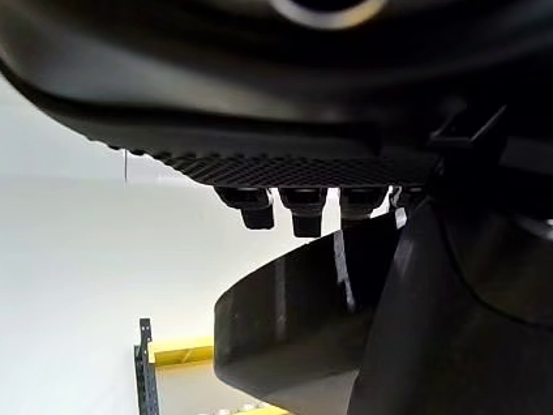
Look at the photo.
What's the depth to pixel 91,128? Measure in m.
0.071 m
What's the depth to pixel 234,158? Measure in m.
0.076 m
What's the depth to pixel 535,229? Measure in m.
0.054 m
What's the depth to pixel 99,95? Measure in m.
0.066 m
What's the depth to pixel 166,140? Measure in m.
0.072 m
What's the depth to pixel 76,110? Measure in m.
0.070 m
